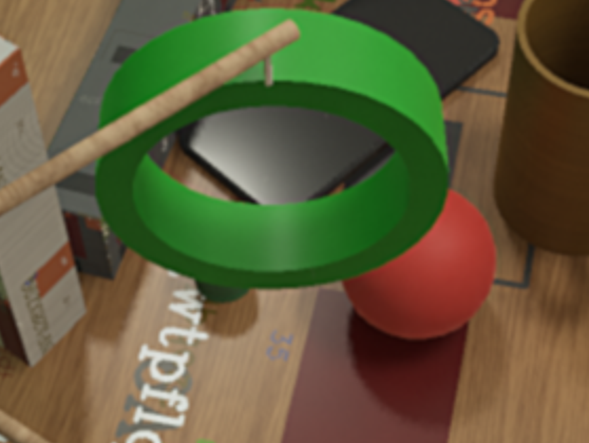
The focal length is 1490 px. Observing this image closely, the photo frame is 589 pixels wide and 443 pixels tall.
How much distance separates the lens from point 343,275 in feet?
1.450

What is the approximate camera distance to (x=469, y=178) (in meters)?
0.713

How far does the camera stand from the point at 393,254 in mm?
433

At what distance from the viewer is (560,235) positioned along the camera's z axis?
675 mm

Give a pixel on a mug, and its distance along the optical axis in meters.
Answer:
(585, 136), 0.616 meters

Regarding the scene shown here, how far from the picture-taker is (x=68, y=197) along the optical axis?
0.649 meters
